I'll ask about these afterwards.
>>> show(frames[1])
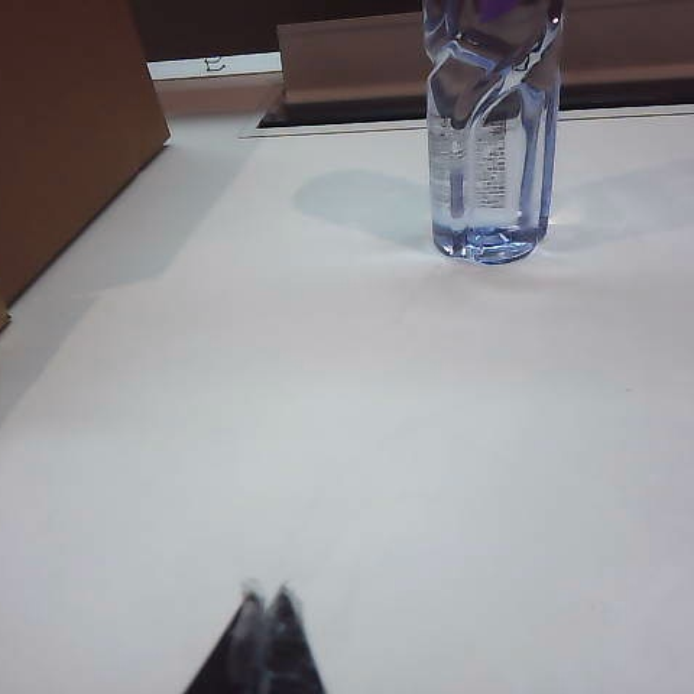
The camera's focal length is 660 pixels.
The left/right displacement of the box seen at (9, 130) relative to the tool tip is 7 inches to the left.
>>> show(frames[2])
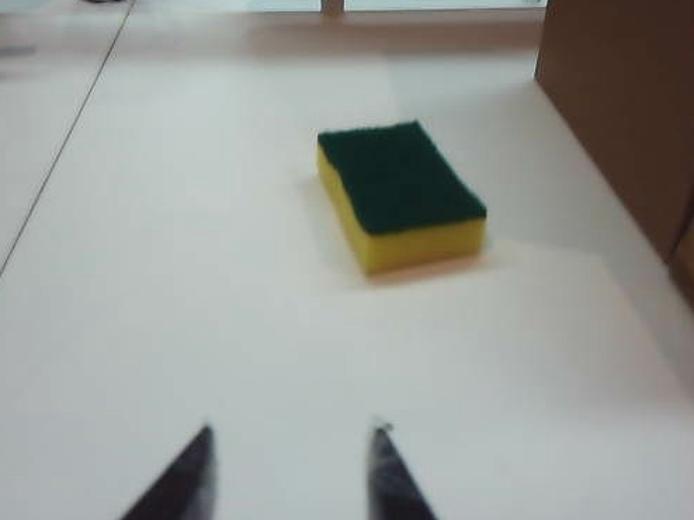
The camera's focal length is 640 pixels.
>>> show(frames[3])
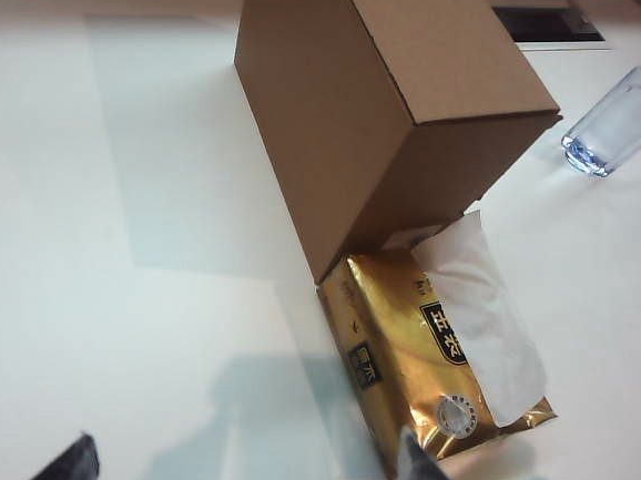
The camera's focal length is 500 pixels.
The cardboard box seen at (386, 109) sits 10 inches from the camera.
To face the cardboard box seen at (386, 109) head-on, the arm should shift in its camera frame up.
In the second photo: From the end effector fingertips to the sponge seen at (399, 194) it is 10 inches.
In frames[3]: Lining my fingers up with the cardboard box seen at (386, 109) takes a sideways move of 2 inches to the right.
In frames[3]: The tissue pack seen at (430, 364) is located 9 inches from the end effector's fingertips.
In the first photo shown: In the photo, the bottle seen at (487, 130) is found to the right of the gripper.
